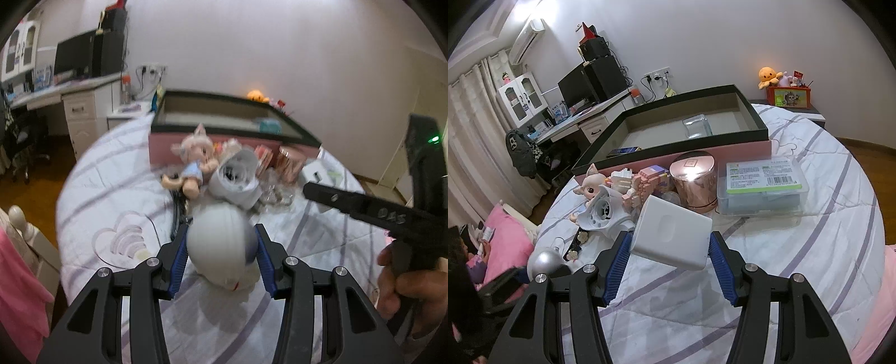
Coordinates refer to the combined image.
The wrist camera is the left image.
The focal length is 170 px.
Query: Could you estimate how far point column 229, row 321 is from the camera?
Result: Approximately 0.095m
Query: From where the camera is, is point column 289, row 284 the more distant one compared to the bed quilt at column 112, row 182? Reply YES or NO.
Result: NO
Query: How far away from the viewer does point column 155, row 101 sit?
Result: Approximately 1.155m
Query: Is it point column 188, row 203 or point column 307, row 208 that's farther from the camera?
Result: Point column 307, row 208
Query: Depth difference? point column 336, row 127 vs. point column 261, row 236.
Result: Approximately 1.443m
